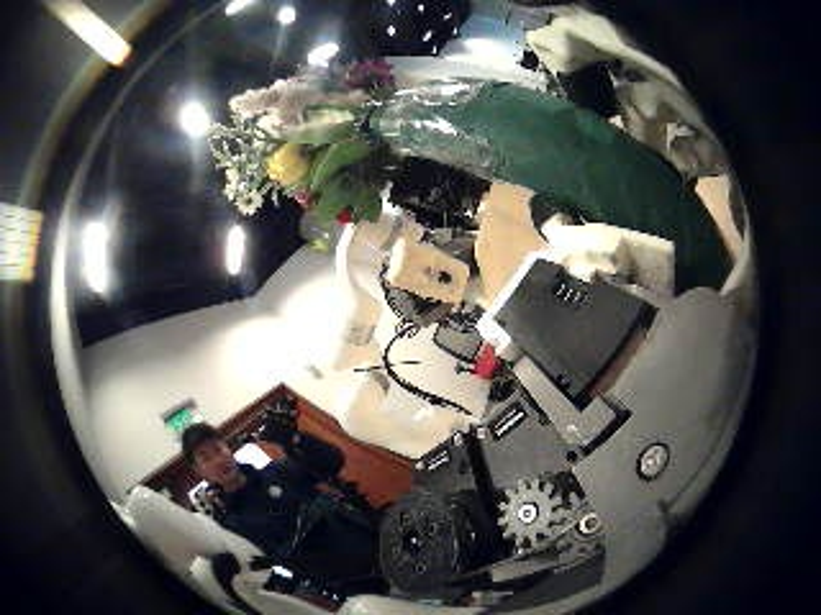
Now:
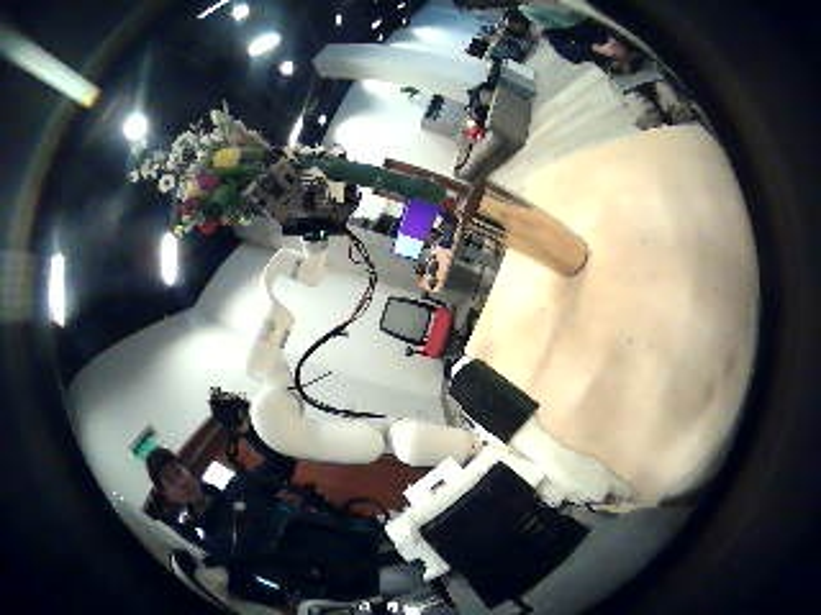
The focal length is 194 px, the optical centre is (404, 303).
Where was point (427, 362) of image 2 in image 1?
[475, 382]
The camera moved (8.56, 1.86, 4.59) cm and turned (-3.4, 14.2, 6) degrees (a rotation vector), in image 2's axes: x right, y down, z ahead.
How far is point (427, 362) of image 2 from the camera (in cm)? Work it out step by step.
In image 1: (475, 382)
Lens distortion: small
Corrected for the turn = (475, 382) rotated by (3.4, -14.2, -6) degrees = (430, 360)
Disparity in x = 430 − 427 = 3 px, too small to triangulate
Depth ≈ 240.8 cm
